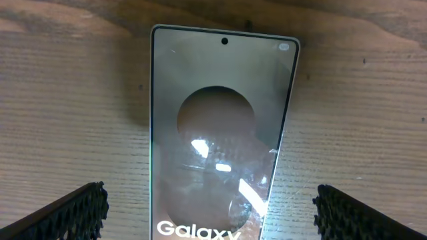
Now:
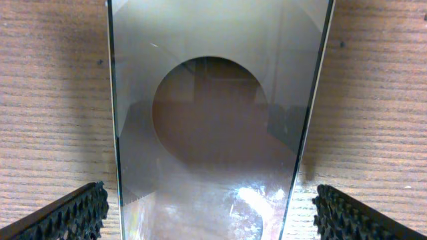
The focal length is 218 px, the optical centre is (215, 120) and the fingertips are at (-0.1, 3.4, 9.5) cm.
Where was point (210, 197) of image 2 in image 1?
[214, 182]
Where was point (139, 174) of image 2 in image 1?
[165, 164]
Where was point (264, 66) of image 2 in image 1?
[253, 93]
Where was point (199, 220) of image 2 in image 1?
[206, 198]
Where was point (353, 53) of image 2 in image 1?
[316, 83]
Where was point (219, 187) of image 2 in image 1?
[221, 174]
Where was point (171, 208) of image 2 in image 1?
[186, 189]
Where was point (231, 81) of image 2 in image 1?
[231, 102]
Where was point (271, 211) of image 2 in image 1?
[258, 192]
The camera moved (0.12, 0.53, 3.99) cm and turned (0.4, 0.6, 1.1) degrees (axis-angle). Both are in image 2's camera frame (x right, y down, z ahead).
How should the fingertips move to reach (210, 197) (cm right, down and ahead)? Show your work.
In image 1: (214, 182)
Lens distortion: small
With the camera's turn undone = (214, 182) rotated by (-0.4, -0.6, -1.1) degrees = (213, 184)
Shift in y = 184 - 197 = -13 px
Pixels from centre = 184 - 120 = 64 px
Depth = (focal length · move down - pixels from centre · move ahead) / shift = (218 · 0.53 - 64 · 3.99) / (-13) = (115.54 - 255.36) / (-13) = -139.82 / (-13) = 10.8 cm
Right of the camera = (x - centre x) · depth / focal length = (210 - 215) · 10.8 / 218 = -0.2 cm
Down from the camera = (y - centre y) · depth / focal length = (197 - 120) · 10.8 / 218 = 3.8 cm
From the fingertips = (right, down, depth) - fingertips = (-0.2, 3.8, 10.8) - (-0.1, 3.4, 9.5) = (-0.1, 0.4, 1.3) cm
Would the fingertips close on that exact spot? maybe
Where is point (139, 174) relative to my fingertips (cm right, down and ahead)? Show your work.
In image 1: (165, 164)
Lens distortion: small
With the camera's turn undone = (165, 164) rotated by (-0.4, -0.6, -1.1) degrees = (163, 167)
Shift in x = 163 - 139 = 24 px
Pixels from centre = 163 - 215 = -52 px
Depth = (focal length · move right - pixels from centre · move ahead) / shift = (218 · 0.12 - (-52) · 3.99) / 24 = (26.16 - (-207.48)) / 24 = 233.64 / 24 = 9.7 cm
Right of the camera = (x - centre x) · depth / focal length = (139 - 215) · 9.7 / 218 = -3.4 cm
Down from the camera = (y - centre y) · depth / focal length = (174 - 120) · 9.7 / 218 = 2.4 cm
From the fingertips = (right, down, depth) - fingertips = (-3.4, 2.4, 9.7) - (-0.1, 3.4, 9.5) = (-3.3, -1.0, 0.2) cm
Would the fingertips close on that exact spot? maybe
